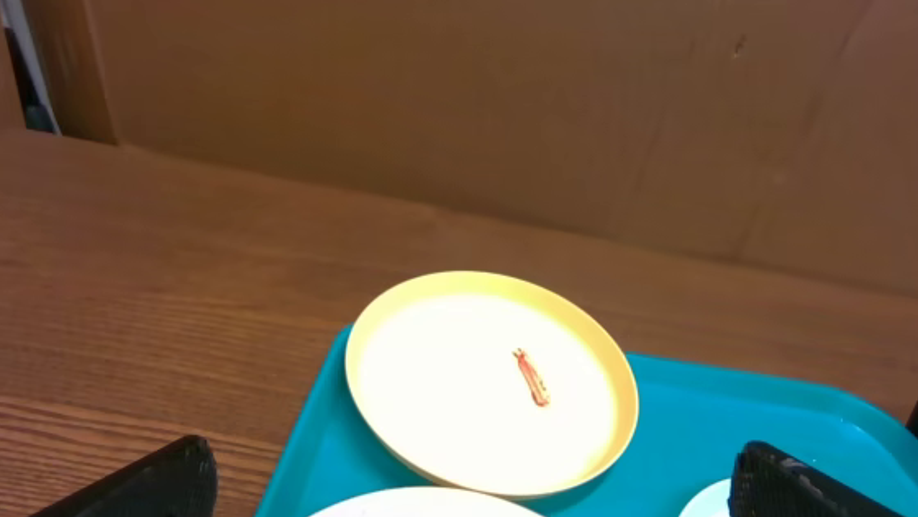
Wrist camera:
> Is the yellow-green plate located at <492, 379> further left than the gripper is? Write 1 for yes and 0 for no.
0
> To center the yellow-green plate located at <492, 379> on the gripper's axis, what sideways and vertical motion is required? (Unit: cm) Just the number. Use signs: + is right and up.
[1.3, -14.7]
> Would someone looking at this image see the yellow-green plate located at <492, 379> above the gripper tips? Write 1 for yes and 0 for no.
1
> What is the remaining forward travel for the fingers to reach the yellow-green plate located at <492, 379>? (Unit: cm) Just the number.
22.0
